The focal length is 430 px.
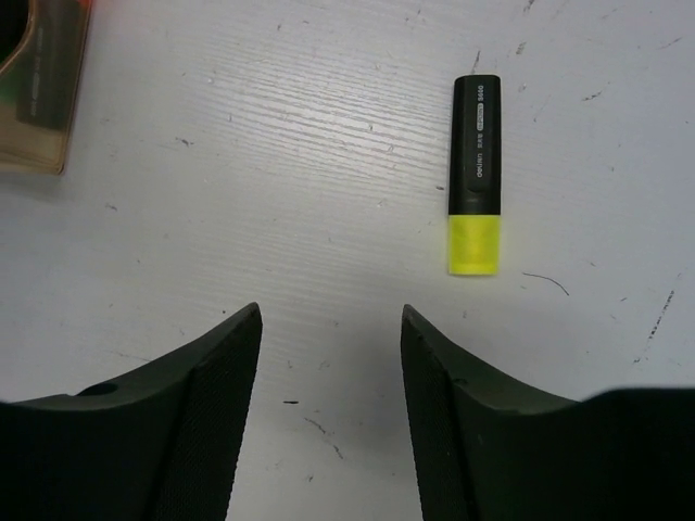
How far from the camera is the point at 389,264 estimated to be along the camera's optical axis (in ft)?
0.808

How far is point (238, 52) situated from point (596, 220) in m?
0.221

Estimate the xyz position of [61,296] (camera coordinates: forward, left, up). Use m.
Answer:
(0.269, 0.183, -0.019)

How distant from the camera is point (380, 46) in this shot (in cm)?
23.2

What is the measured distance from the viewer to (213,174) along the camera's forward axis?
0.250 metres

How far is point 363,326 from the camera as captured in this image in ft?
0.827

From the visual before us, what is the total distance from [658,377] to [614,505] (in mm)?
257

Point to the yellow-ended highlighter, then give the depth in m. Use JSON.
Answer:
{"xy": [476, 174], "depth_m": 0.221}

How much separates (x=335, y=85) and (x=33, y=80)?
6.53 inches

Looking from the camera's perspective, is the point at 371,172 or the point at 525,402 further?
the point at 371,172

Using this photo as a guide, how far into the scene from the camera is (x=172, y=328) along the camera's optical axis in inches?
10.39

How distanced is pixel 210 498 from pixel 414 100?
211 mm

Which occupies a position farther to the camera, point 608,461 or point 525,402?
point 525,402

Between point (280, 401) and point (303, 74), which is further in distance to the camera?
point (280, 401)

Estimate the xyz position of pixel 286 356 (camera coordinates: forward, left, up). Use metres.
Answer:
(0.259, 0.038, -0.055)

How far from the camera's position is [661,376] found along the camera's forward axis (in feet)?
0.783

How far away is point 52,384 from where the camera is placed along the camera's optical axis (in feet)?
0.908

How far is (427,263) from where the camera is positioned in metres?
0.244
